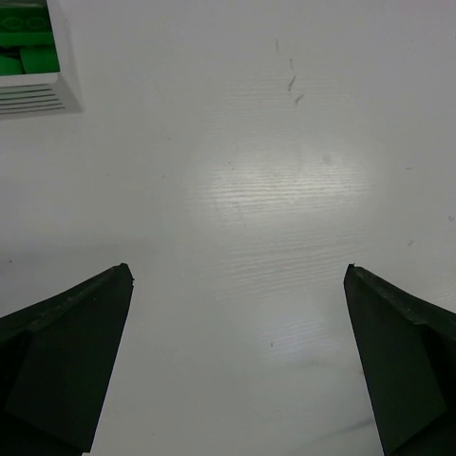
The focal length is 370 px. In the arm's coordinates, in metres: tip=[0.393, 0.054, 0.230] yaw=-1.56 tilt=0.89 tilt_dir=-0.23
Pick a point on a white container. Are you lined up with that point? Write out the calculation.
White container: at (20, 95)
Spot straight below the gripper: (182, 244)
Error right in the picture ≈ -0.117 m
Error up in the picture ≈ 0.110 m
Picture right, in the arm's axes = (cos(yaw), sin(yaw)) = (cos(-1.56), sin(-1.56)) = (0.011, -1.000)
Picture up, in the arm's axes = (-sin(yaw), cos(yaw)) = (1.000, 0.011)
Move = error right · picture right + error up · picture up = -0.117 · (0.011, -1.000) + 0.110 · (1.000, 0.011) = (0.109, 0.118) m
Goal = tip + move = (0.393, 0.054) + (0.109, 0.118) = (0.502, 0.172) m
Distance to move = √(0.109² + 0.118²) = 0.161 m
Lined up (within 0.02 m)? 0.161 ≥ 0.02, so no
